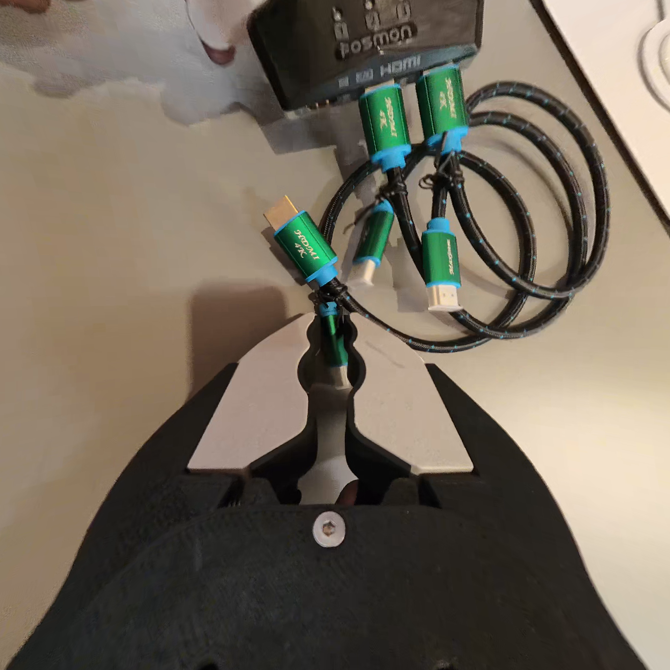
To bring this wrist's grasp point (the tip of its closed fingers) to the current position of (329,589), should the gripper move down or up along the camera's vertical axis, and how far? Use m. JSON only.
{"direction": "down", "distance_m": 0.047}

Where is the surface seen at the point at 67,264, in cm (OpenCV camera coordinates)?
(-13.3, -3.5, 14.0)

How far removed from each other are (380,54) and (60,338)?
191mm

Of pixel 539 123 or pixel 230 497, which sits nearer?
pixel 230 497

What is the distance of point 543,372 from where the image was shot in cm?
16.9

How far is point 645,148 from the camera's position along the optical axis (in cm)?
19.7

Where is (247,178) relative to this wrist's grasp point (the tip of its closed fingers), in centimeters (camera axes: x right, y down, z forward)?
(-4.8, -8.0, 1.4)

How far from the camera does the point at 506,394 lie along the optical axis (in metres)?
0.164

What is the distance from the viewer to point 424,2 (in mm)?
111

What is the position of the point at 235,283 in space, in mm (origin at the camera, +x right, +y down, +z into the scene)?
(-53, -27, 150)

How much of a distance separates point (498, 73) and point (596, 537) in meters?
0.298

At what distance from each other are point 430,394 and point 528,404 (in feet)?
0.397

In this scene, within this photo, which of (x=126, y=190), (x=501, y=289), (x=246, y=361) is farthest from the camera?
(x=501, y=289)

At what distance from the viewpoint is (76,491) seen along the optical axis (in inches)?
5.04

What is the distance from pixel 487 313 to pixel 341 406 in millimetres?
103

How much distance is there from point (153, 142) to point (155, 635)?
0.657 feet

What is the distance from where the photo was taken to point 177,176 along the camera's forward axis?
15.3cm

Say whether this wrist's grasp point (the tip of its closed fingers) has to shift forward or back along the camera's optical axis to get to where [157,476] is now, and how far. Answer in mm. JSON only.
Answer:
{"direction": "back", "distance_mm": 83}

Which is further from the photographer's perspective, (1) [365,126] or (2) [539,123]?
(2) [539,123]

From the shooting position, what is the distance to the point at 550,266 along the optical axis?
0.179m

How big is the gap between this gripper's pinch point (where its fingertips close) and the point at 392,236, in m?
0.065

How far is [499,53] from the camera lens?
0.638 ft

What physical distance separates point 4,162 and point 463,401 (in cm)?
23.6

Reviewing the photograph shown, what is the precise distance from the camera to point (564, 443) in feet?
0.540

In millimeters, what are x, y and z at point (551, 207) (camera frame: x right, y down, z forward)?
(142, -83, 184)

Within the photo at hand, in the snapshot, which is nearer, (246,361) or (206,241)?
(246,361)

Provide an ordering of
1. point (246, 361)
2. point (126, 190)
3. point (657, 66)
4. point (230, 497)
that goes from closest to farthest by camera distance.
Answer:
point (230, 497) → point (246, 361) → point (126, 190) → point (657, 66)
